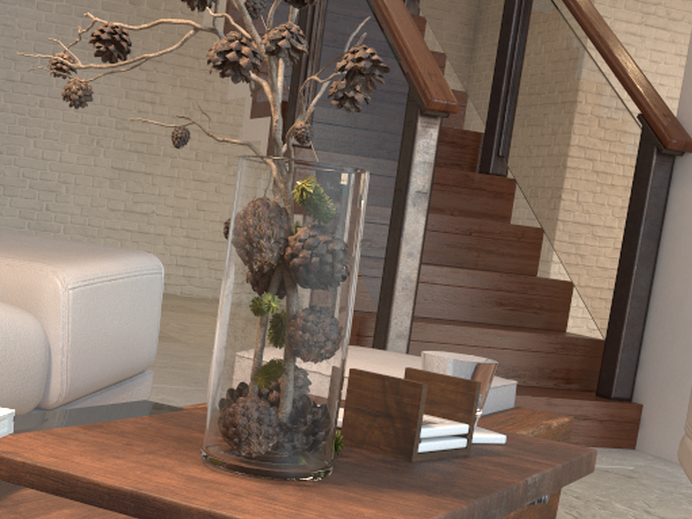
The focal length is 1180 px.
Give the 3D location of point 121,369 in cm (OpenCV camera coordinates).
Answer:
(-46, 22, 241)

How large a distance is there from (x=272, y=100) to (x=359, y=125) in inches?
126

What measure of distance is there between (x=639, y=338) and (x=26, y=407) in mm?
2592

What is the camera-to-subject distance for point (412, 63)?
3839mm

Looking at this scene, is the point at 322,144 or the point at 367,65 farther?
the point at 322,144

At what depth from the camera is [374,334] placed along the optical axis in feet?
12.7

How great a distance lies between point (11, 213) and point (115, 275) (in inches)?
257

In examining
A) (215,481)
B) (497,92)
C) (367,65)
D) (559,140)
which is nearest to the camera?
(367,65)

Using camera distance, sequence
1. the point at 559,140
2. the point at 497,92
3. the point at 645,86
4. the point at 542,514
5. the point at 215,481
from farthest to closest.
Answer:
the point at 497,92, the point at 559,140, the point at 645,86, the point at 542,514, the point at 215,481

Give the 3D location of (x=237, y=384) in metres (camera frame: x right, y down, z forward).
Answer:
(-0.09, 0.11, 1.02)

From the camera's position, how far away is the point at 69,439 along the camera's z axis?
1083 millimetres

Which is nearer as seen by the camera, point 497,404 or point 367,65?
point 367,65

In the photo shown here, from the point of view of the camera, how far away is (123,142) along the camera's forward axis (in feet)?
29.2

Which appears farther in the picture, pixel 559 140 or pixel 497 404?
pixel 559 140

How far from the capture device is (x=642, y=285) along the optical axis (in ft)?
13.7

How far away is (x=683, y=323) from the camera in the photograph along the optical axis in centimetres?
405

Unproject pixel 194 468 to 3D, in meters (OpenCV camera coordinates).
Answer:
(-0.13, 0.18, 1.03)

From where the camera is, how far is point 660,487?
11.4ft

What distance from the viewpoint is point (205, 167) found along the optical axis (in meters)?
9.17

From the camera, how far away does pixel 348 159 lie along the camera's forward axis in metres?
4.29

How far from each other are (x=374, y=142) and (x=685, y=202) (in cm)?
105

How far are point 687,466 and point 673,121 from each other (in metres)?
2.30

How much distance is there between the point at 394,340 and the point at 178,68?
5.67m
